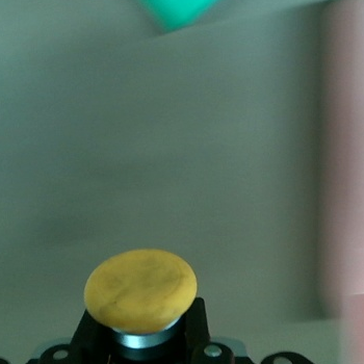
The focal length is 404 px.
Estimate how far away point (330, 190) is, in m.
0.398
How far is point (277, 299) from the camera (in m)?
0.451
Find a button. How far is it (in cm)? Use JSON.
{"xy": [139, 291], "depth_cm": 15.1}
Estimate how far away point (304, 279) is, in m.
0.439
